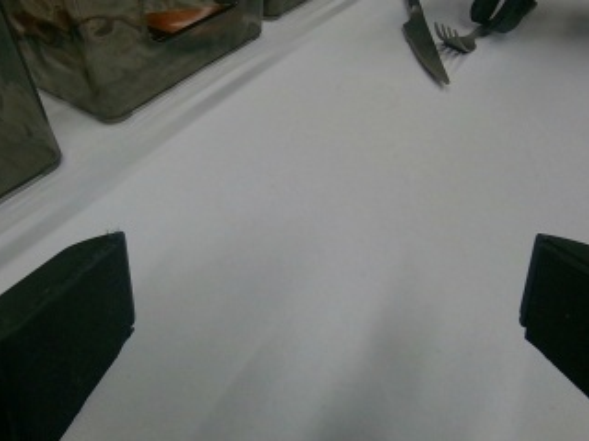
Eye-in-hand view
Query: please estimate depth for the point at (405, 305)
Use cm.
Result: 15.7cm
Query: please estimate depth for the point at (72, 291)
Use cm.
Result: 6.8cm
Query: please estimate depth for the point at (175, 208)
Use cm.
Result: 18.1cm
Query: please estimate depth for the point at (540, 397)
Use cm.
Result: 13.7cm
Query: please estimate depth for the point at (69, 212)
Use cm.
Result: 17.4cm
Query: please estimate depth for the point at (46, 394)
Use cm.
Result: 6.2cm
